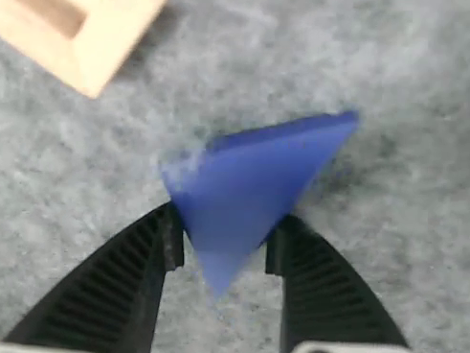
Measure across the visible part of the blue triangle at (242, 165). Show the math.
Physical span ≈ 2.7 cm
Edges: (212, 140), (293, 208)
Span in the image = sqrt((293 - 212)^2 + (208 - 140)^2) = 106 px
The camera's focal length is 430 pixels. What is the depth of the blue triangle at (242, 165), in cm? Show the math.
Distance from the camera = focal length * physical span / span in the image = 430 * 2.7 / 106 = 11.0 cm
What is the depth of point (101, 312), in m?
0.088
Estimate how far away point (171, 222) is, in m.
0.115
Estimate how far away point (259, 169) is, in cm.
10.8
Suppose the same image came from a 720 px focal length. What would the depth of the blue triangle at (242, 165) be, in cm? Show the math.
Distance from the camera = focal length * physical span / span in the image = 720 * 2.7 / 106 = 18.3 cm
